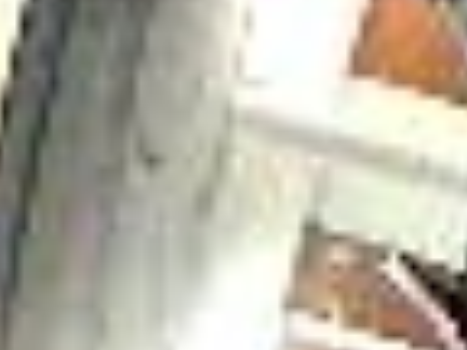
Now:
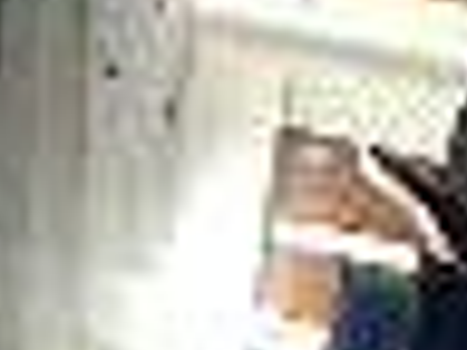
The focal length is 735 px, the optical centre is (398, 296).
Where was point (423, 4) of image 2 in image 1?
[455, 117]
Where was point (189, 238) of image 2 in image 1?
[210, 326]
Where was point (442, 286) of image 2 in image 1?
out of view
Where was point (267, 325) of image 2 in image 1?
out of view
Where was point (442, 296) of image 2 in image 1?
out of view
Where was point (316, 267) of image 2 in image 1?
out of view
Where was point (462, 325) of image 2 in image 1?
out of view
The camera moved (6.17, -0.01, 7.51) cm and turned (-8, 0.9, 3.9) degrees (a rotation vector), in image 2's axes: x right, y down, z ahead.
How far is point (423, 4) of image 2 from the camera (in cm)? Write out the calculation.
Match in image 1: (455, 117)
Lens distortion: too large to triangulate
Depth by eye: about 593.6 cm
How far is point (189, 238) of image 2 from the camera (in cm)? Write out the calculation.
Match in image 1: (210, 326)
Lens distortion: small
Corrected for the turn = (210, 326) rotated by (8, -0.9, -3.9) degrees = (196, 236)
Parallax in x = 196 - 189 = 7 px, too small to triangulate
Depth by eye: about 634.2 cm
